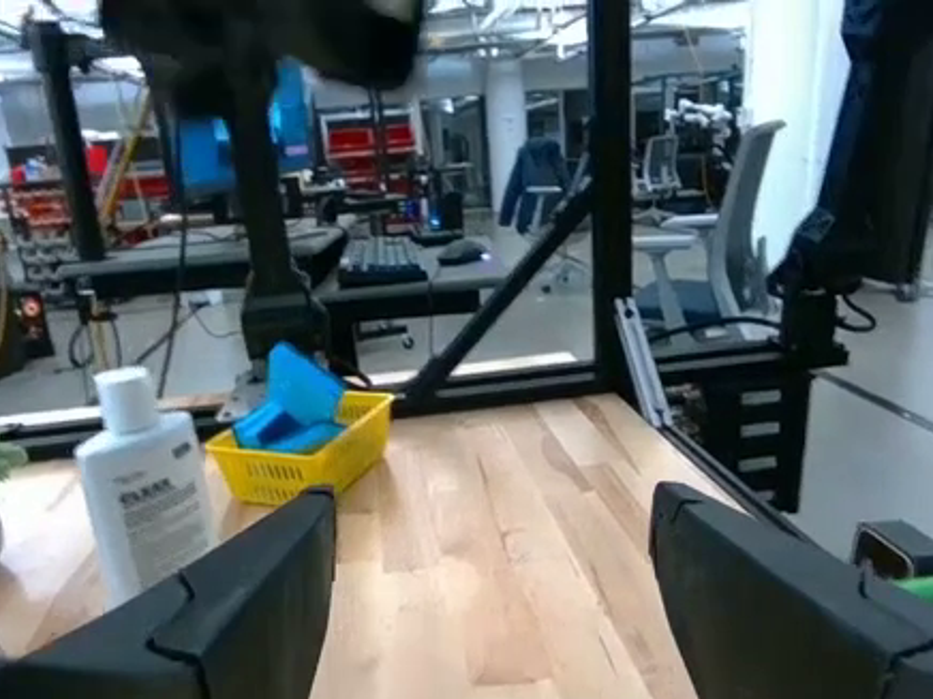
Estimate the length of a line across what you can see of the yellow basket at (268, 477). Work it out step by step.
Real span ≈ 15.7 cm
Edges: (225, 480), (388, 427)
Span in the image = √((388 - 225)² + (480 - 427)²) = 171 px
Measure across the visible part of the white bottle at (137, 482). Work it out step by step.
Real span ≈ 6.2 cm
Edges: (86, 494), (201, 469)
Span in the image = √((201 - 86)² + (494 - 469)²) = 118 px
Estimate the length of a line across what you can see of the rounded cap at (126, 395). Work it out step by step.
Real span ≈ 3.4 cm
Edges: (120, 368), (134, 431)
Span in the image = √((134 - 120)² + (431 - 368)²) = 65 px
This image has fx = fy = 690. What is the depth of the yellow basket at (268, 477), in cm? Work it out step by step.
Depth = focal length · real span / span in the image = 690 · 15.7 / 171 = 63.4 cm
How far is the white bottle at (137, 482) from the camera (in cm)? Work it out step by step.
Depth = focal length · real span / span in the image = 690 · 6.2 / 118 = 36.3 cm
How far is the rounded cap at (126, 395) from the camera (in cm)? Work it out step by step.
Depth = focal length · real span / span in the image = 690 · 3.4 / 65 = 36.1 cm
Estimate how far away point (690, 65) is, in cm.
439.3
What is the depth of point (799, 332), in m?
0.829
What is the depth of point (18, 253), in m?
5.038
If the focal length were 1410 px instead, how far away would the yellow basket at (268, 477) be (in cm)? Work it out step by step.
Depth = focal length · real span / span in the image = 1410 · 15.7 / 171 = 129.5 cm
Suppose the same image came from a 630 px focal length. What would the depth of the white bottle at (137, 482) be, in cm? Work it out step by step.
Depth = focal length · real span / span in the image = 630 · 6.2 / 118 = 33.1 cm
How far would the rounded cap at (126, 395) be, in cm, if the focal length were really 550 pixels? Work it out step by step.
Depth = focal length · real span / span in the image = 550 · 3.4 / 65 = 28.8 cm
